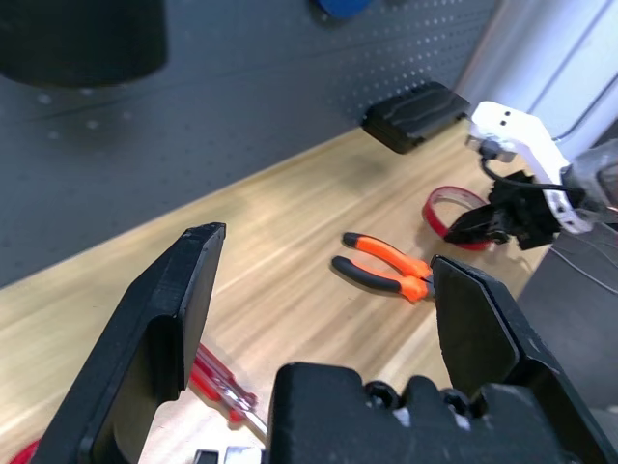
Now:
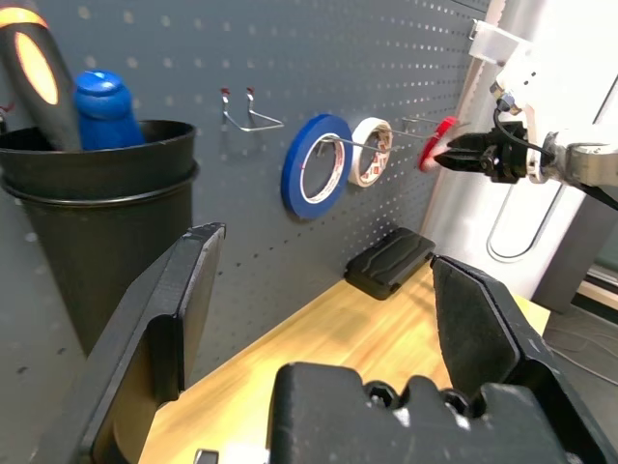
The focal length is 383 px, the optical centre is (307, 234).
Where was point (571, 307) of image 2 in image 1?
hidden
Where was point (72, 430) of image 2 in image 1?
on the gripper
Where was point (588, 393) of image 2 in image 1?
[578, 293]
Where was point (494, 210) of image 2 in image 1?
[540, 83]
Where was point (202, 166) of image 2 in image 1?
out of view
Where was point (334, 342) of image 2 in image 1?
[343, 187]
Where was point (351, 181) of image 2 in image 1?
out of view
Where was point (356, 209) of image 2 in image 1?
[390, 32]
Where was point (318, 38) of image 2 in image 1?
out of view
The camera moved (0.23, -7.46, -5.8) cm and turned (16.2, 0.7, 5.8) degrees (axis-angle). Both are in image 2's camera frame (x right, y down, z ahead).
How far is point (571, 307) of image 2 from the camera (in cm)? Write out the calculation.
In image 1: hidden, so can't triangulate
Estimated depth ~ 173.3 cm
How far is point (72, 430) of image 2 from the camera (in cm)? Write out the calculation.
In image 1: it moves with the camera, so can't triangulate
Estimated depth ~ 5.6 cm
